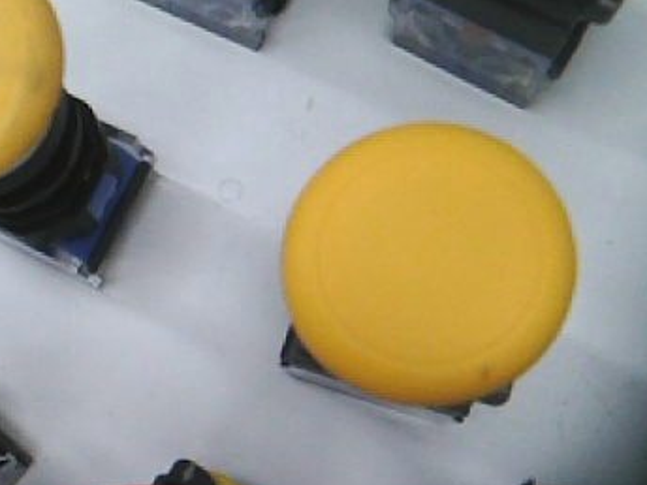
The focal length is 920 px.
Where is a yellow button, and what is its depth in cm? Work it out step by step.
Pixel: (429, 264)
Endpoints: (284, 265), (574, 265)
Size in pixels = 574 - 284 = 290 px
Physical size ≈ 3.7 cm
Distance = focal length × physical size / size in pixels = 920 × 3.7 / 290 = 11.7 cm
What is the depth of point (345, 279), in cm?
12.1
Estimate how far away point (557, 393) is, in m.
0.19
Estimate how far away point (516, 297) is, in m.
0.12
